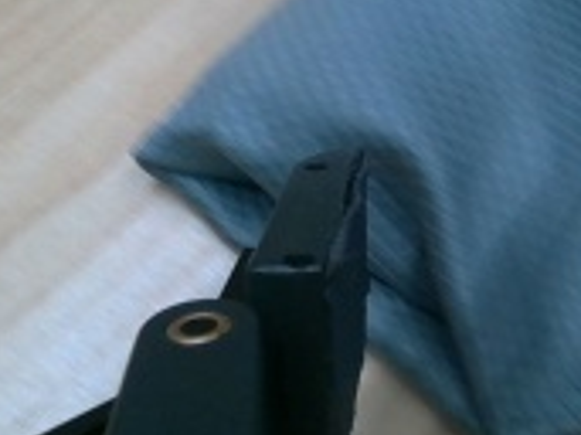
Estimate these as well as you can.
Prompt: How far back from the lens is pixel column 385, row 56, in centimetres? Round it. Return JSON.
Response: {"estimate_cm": 12}

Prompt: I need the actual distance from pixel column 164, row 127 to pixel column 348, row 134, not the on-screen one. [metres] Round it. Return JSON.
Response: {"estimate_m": 0.04}

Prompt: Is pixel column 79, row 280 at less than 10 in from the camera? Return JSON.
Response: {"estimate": true}

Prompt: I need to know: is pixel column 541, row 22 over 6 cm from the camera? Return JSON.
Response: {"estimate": true}

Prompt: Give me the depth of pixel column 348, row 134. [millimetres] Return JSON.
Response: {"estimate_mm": 115}

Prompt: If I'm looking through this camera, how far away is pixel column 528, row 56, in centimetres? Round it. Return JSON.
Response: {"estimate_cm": 13}

